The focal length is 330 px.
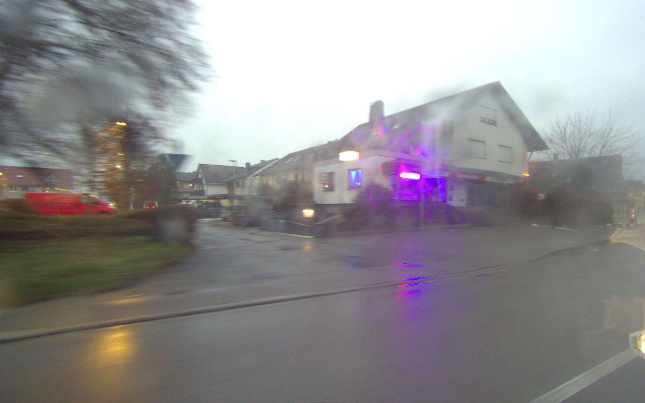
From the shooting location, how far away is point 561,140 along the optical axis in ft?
112

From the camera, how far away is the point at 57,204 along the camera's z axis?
70.8ft

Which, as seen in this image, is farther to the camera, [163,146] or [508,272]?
[163,146]

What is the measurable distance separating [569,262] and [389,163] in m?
12.3

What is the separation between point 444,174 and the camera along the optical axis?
24.3 m

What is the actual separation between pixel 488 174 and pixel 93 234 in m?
24.8

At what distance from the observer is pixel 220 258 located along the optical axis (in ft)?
28.1

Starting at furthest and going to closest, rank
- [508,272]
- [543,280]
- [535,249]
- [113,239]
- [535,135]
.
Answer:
[535,135] > [535,249] > [113,239] > [508,272] > [543,280]

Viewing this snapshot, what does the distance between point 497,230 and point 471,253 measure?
9686 mm

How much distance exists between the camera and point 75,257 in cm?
738

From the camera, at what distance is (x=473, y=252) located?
10728mm

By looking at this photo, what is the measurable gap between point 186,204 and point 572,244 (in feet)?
50.3

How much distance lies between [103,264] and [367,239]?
932cm

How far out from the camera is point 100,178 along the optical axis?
1776 cm

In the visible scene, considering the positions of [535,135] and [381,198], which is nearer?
[381,198]

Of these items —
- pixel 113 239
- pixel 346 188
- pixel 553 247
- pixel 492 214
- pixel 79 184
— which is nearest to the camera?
pixel 113 239

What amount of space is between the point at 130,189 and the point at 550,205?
101 feet

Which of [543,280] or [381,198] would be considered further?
[381,198]

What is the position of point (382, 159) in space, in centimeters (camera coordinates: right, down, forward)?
(362, -268, 2065)

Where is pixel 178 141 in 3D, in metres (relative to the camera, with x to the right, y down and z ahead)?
(-4.73, -1.93, 10.67)

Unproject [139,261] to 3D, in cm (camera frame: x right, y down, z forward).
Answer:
(-406, 122, 725)

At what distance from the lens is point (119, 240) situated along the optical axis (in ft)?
31.9

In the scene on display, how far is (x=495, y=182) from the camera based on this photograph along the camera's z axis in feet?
95.0
